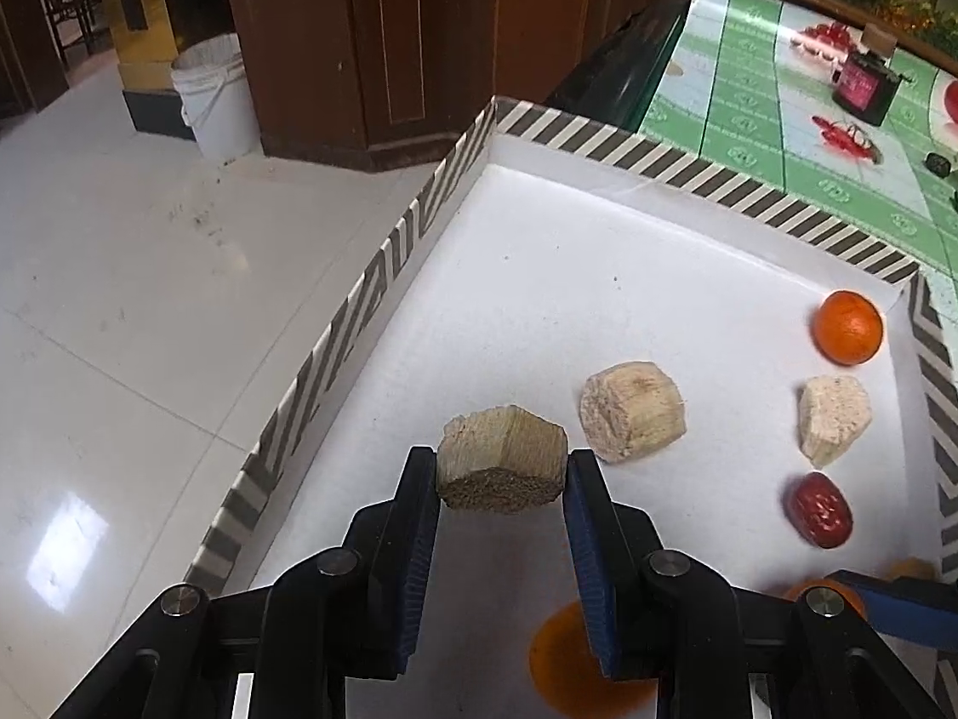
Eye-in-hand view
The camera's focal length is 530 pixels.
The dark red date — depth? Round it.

About 14 centimeters.

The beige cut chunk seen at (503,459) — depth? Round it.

About 11 centimeters.

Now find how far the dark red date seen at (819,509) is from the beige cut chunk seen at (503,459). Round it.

About 11 centimeters.

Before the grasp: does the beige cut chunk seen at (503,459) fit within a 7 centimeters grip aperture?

Yes.

